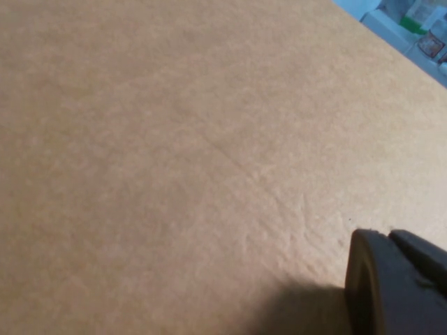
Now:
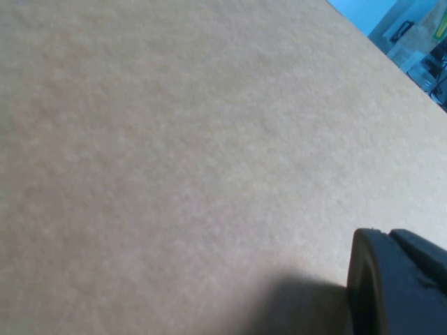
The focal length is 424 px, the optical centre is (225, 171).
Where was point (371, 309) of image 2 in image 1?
on the gripper
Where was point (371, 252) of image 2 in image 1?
on the gripper
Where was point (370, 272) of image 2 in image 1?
on the gripper
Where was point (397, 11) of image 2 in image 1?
out of view
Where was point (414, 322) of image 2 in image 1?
on the gripper
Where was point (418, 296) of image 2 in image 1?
on the gripper
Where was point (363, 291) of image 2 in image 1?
on the gripper
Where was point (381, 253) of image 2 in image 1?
on the gripper
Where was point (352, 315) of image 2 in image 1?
on the gripper
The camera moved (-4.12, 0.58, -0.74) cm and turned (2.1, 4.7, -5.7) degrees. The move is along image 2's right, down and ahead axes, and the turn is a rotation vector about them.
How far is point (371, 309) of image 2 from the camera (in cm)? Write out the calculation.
Same point in image 1: it moves with the camera, so can't triangulate
Depth by eye ≈ 9.7 cm
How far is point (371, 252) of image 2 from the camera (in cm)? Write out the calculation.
Same point in image 1: it moves with the camera, so can't triangulate
Depth by eye ≈ 10.1 cm
